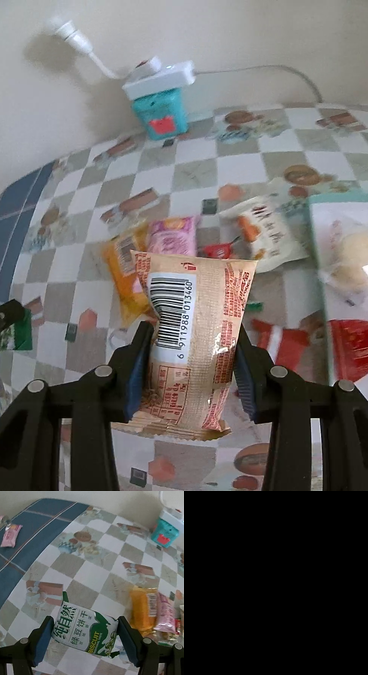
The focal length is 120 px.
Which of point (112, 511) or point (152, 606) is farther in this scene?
point (112, 511)

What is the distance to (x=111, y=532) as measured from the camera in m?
0.341

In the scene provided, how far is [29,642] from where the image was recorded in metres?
0.065

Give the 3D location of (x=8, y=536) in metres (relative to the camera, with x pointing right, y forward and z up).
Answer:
(-0.251, 0.267, 0.146)

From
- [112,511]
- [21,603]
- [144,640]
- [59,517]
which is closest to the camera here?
[144,640]

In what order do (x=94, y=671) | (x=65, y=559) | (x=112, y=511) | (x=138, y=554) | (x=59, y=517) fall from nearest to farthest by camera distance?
(x=94, y=671) → (x=65, y=559) → (x=138, y=554) → (x=59, y=517) → (x=112, y=511)

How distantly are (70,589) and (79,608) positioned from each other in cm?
15.6

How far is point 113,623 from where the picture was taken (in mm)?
101

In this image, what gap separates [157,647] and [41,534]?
1.243ft

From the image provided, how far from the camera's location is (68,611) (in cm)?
9.8

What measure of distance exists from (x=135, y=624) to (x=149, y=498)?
1.297 feet

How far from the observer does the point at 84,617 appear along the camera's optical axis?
0.321 ft

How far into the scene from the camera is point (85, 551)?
29.7 centimetres

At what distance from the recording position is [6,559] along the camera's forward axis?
26.9cm

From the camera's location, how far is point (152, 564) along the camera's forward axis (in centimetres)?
30.4

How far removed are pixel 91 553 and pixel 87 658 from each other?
0.808 feet

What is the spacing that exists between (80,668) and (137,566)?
0.917ft

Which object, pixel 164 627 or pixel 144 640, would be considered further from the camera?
pixel 164 627

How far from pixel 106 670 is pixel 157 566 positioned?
0.988 feet

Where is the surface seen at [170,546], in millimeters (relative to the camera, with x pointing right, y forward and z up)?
(306, 357, 141)

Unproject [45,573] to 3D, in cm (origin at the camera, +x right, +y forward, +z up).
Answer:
(-11.1, 26.0, 2.3)

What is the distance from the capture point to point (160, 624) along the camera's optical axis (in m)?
0.181

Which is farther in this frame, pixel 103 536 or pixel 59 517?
pixel 59 517
